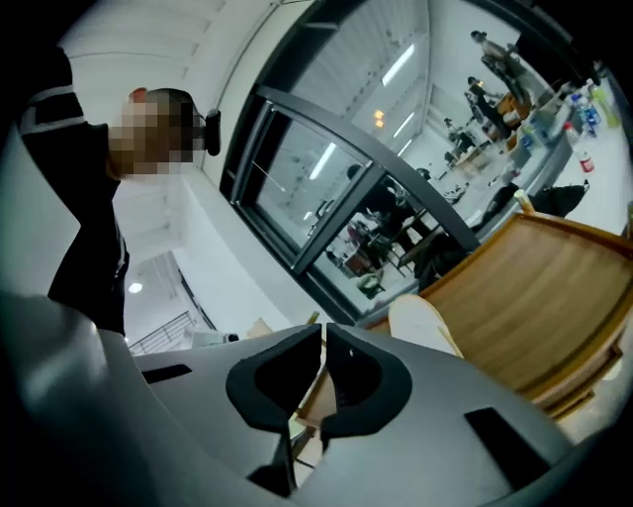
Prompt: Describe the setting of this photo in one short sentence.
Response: It is an indoor workspace with white walls and a large dark-framed window looking into another room with people.

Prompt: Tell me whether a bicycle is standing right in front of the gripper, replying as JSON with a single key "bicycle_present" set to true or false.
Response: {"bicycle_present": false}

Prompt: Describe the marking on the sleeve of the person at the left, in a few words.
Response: Light stripes on dark fabric

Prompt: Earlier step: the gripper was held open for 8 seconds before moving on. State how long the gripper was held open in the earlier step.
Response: 8 seconds

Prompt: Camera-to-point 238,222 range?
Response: Looks like 1.082 m.

